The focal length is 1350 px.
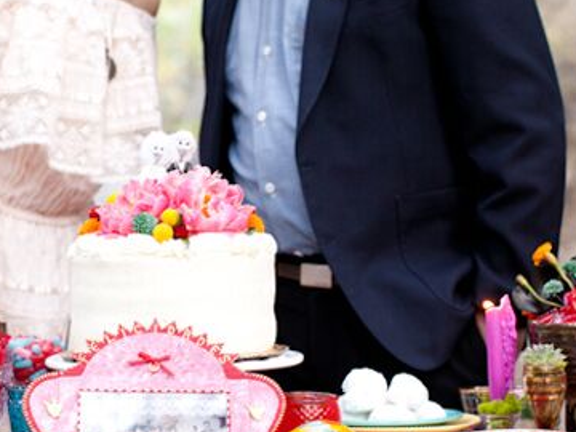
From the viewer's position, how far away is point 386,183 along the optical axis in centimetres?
307

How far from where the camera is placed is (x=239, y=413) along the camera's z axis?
2.09 m

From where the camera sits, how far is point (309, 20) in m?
3.14

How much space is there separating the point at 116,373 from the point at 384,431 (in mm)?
486

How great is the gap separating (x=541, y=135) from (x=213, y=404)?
1.25 meters

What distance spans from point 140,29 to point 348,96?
0.66m

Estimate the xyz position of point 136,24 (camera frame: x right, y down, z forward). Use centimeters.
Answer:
(-39, -49, 344)

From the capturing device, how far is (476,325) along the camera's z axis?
308 cm

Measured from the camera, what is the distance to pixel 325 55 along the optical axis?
3084mm

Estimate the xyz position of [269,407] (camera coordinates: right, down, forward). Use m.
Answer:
(-0.03, 0.29, 2.10)

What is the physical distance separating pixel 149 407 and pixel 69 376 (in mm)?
134

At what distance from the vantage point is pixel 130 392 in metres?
2.07

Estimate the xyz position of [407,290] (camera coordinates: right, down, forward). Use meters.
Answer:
(0.26, 0.16, 3.01)

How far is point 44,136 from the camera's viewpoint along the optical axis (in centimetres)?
310

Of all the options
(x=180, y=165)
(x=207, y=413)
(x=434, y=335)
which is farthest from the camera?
(x=434, y=335)

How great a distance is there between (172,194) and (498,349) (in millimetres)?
633

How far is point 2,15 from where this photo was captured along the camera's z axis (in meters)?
3.23

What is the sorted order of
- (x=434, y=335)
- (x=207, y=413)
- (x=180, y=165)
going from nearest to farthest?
(x=207, y=413), (x=180, y=165), (x=434, y=335)

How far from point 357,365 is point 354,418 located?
78 cm

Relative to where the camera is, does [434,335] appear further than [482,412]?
Yes

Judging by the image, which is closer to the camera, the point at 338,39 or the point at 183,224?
the point at 183,224

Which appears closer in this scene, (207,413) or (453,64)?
(207,413)

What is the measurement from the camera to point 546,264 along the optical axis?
2535mm
